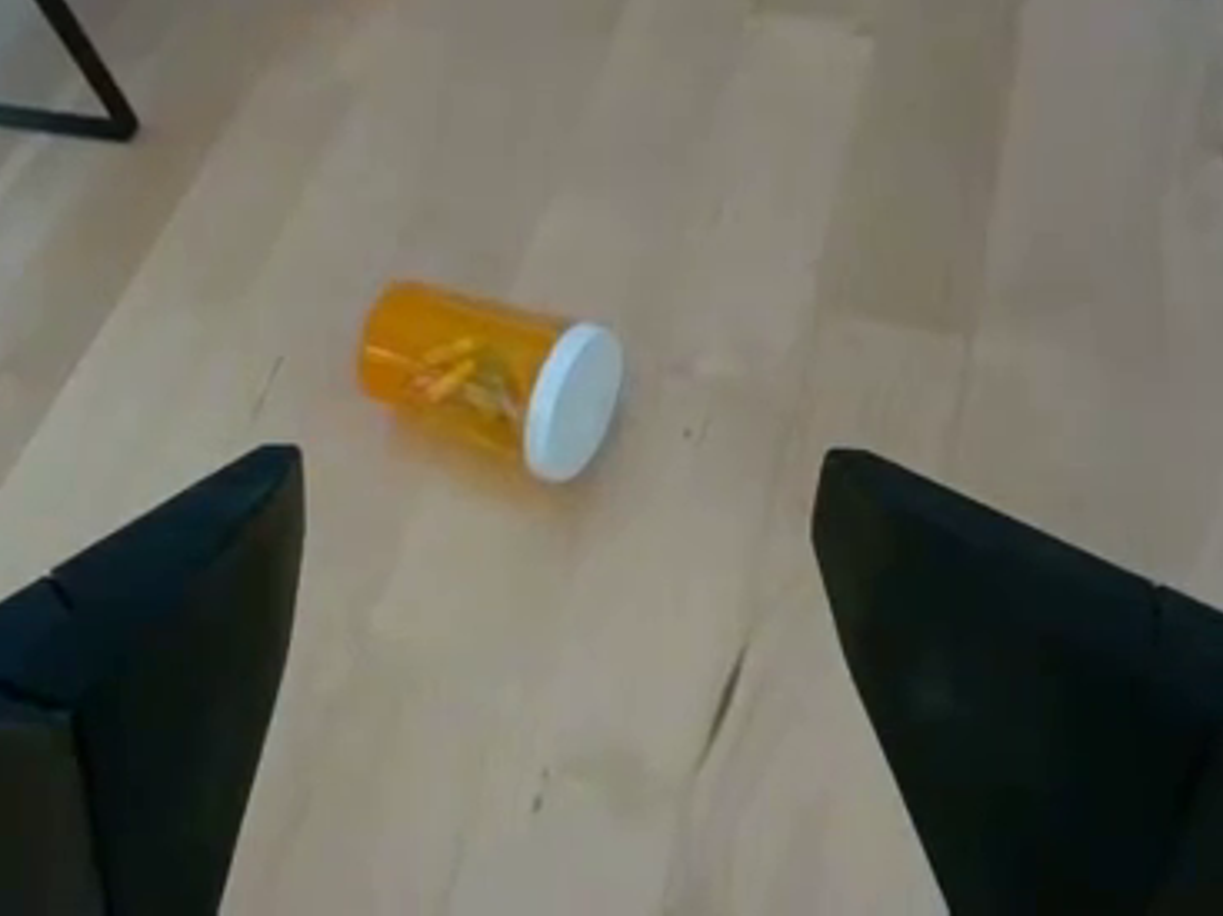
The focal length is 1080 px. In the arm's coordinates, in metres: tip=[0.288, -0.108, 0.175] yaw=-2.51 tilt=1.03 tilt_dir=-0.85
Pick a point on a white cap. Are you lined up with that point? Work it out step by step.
White cap: pixel (588, 364)
Spot straight below the gripper: (620, 889)
Gap right in the picture ≈ 0.003 m
Gap up in the picture ≈ 0.124 m
Picture right, in the arm's axes = (cos(yaw), sin(yaw)) = (cos(-2.51), sin(-2.51)) = (-0.807, -0.590)
Picture up, in the arm's axes = (-sin(yaw), cos(yaw)) = (0.590, -0.807)
Move = gap right × picture right + gap up × picture up = 0.003 × (-0.807, -0.590) + 0.124 × (0.590, -0.807) = (0.071, -0.102) m
New position = tip + move = (0.288, -0.108) + (0.071, -0.102) = (0.359, -0.210) m
Length of the move = √(0.071² + (-0.102)²) = 0.124 m
Lined up (within 0.02 m)? 0.124 ≥ 0.02, so no
